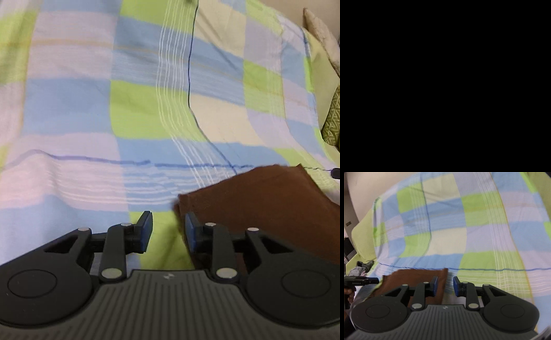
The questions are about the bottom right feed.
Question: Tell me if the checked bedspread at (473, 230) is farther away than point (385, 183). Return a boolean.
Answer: False

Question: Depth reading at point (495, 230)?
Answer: 31.8 centimetres.

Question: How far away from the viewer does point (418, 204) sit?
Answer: 44.3 centimetres.

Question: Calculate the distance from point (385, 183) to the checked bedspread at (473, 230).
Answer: 97.8 centimetres.

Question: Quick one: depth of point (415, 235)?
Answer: 49.0 centimetres.

